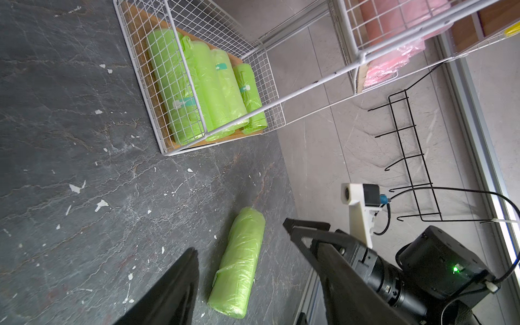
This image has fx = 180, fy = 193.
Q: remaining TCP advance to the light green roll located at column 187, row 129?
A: 153 millimeters more.
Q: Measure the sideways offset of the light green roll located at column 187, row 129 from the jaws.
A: Best guess: 90 millimeters to the left.
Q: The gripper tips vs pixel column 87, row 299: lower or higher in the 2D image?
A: In the 2D image, the gripper tips appear higher than pixel column 87, row 299.
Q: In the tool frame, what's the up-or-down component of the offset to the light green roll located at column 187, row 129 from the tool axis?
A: The light green roll located at column 187, row 129 is 14 millimeters up.
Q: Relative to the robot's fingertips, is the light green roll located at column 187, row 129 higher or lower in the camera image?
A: The light green roll located at column 187, row 129 is higher in the camera image.
